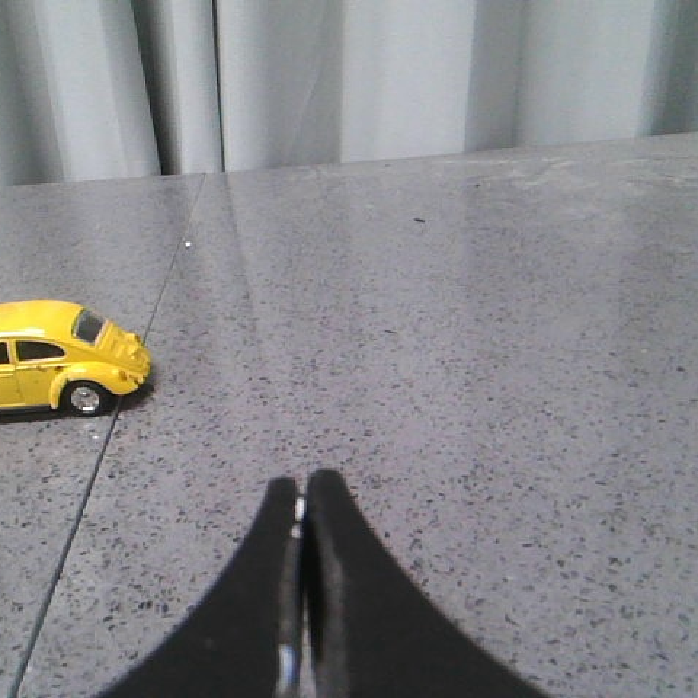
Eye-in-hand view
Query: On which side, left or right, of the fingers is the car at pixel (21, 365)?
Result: left
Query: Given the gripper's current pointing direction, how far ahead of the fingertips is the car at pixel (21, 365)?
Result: 17.1 centimetres
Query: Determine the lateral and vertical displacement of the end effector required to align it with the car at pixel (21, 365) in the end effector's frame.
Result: left 11.8 centimetres, then down 4.5 centimetres
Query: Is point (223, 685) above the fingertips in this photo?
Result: no
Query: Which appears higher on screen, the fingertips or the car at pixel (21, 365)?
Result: the car at pixel (21, 365)
